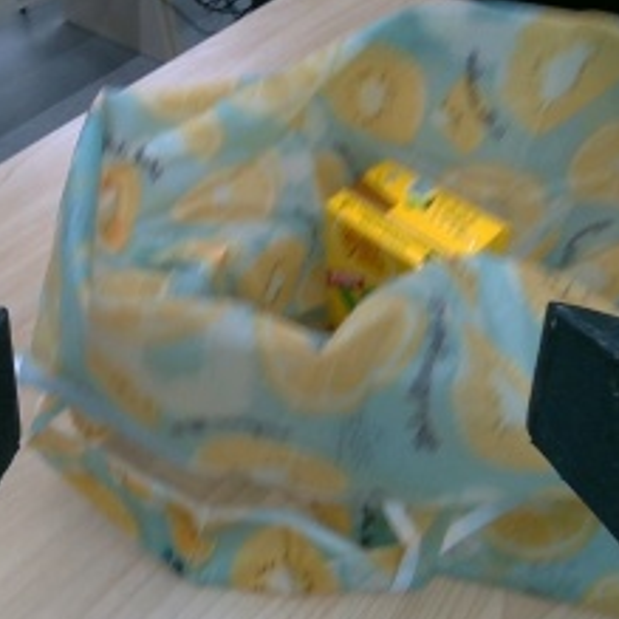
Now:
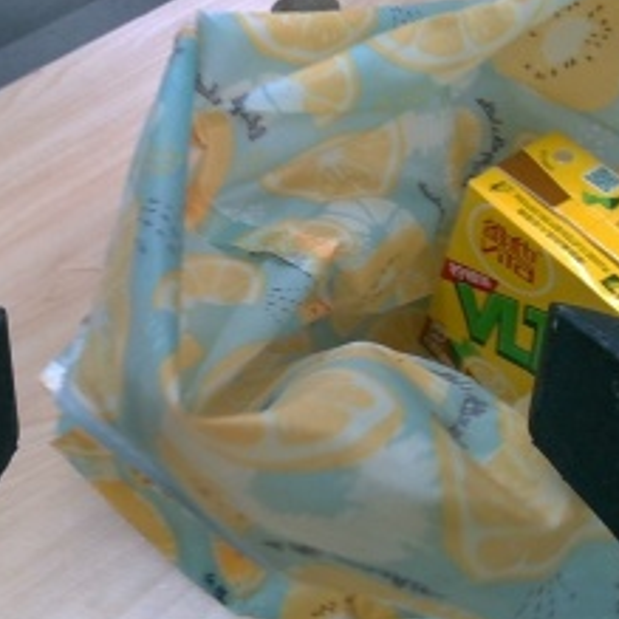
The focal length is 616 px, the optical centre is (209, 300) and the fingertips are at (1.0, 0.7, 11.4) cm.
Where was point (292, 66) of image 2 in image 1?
[177, 123]
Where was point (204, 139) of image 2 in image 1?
[116, 183]
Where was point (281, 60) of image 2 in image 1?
[171, 121]
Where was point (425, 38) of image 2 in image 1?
[264, 90]
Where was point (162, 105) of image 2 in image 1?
[76, 157]
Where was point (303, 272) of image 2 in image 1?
[200, 273]
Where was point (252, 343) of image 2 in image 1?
[166, 329]
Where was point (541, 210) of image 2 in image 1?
[377, 215]
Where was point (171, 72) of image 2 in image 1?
[83, 134]
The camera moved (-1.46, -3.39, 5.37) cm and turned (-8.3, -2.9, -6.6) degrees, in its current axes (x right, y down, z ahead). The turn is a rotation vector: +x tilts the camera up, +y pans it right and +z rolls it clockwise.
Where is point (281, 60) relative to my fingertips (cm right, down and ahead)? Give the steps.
Same point in image 1: (171, 121)
Lens distortion: small
Without the rotation = (171, 121) rotated by (8.3, 2.9, 6.6) degrees = (228, 18)
Parallax in x = 228 − 281 = -53 px
Pixels from centre = 228 − 209 = 19 px
Depth = (focal length × move right − pixels from centre × move ahead) / parallax = (616 × (-1.46) − 19 × 5.37) / (-53) = (-899.36 − 102.03) / (-53) = -1001.39 / (-53) = 18.9 cm
Right of the camera = (x − centre x) × depth / focal length = (281 − 209) × 18.9 / 616 = 2.2 cm
Down from the camera = (y − centre y) × depth / focal length = (60 − 300) × 18.9 / 616 = -7.4 cm
From the fingertips = (right, down, depth) − fingertips = (2.2, -7.4, 18.9) − (1.0, 0.7, 11.4) = (1.2, -8.1, 7.5) cm
Would the fingertips close on that exact spot? no
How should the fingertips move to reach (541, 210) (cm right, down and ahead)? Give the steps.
Same point in image 1: (377, 215)
Lens distortion: small
Without the rotation = (377, 215) rotated by (8.3, 2.9, 6.6) degrees = (431, 143)
Parallax in x = 431 − 541 = -110 px
Pixels from centre = 431 − 209 = 222 px
Depth = (focal length × move right − pixels from centre × move ahead) / parallax = (616 × (-1.46) − 222 × 5.37) / (-110) = (-899.36 − 1192.14) / (-110) = -2091.5 / (-110) = 19.0 cm
Right of the camera = (x − centre x) × depth / focal length = (541 − 209) × 19.0 / 616 = 10.2 cm
Down from the camera = (y − centre y) × depth / focal length = (210 − 300) × 19.0 / 616 = -2.8 cm
From the fingertips = (right, down, depth) − fingertips = (10.2, -2.8, 19.0) − (1.0, 0.7, 11.4) = (9.2, -3.5, 7.6) cm
Would the fingertips close on that exact spot? no
